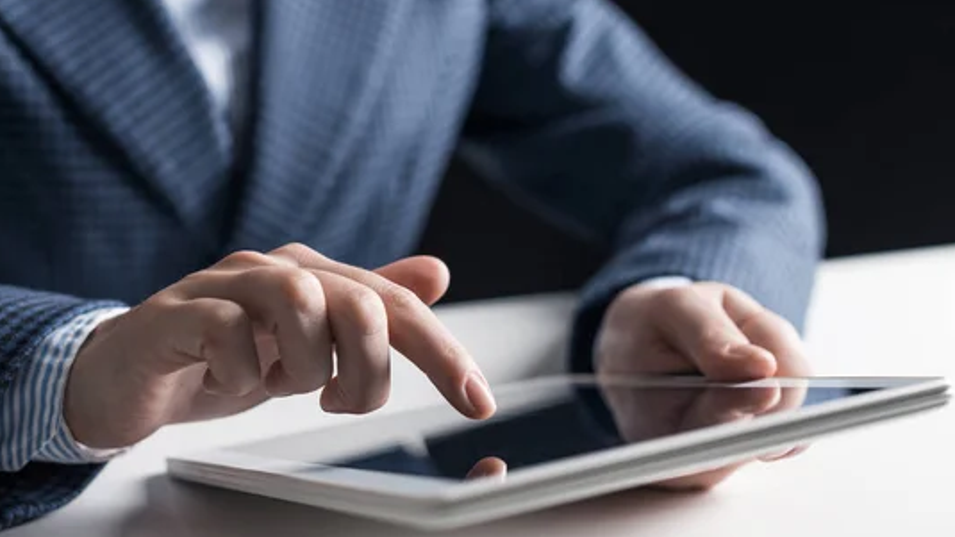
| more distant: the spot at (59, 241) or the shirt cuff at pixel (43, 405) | the spot at (59, 241) |
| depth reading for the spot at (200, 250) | 1196 mm |
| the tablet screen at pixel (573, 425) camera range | 815 mm |
